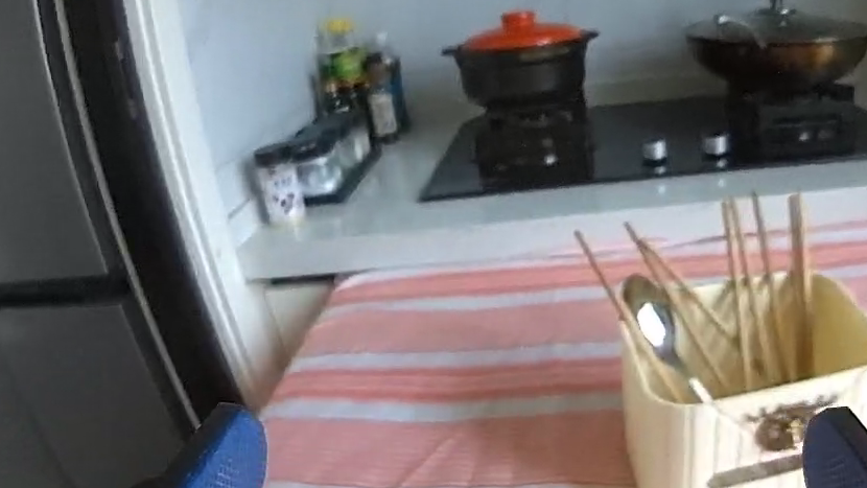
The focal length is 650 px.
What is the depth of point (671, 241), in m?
0.772
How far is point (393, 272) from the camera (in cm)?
80.2
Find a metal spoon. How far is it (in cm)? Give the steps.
Pixel: (649, 310)
Edge pixels: (634, 275), (687, 387)
Span in pixels = sqrt((687 - 634)^2 + (387 - 275)^2) = 124 px
Physical span ≈ 8.7 cm
Depth = focal length * physical span / span in pixels = 650 * 8.7 / 124 = 45.6 cm
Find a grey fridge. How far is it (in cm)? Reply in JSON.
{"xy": [27, 339], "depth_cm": 84.3}
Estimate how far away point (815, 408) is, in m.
0.338
